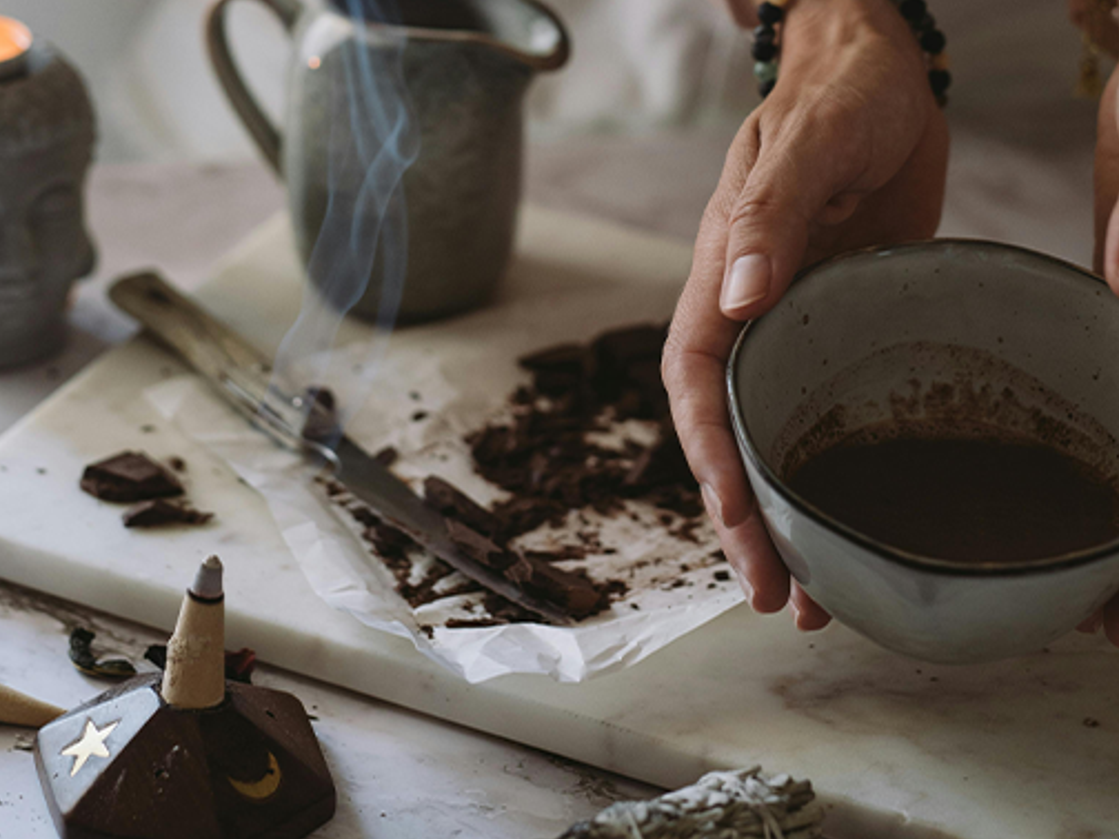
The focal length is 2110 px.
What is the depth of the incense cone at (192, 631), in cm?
44.7
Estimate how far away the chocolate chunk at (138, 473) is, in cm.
54.8
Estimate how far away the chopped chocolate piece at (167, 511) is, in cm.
53.9
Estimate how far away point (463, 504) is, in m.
0.544
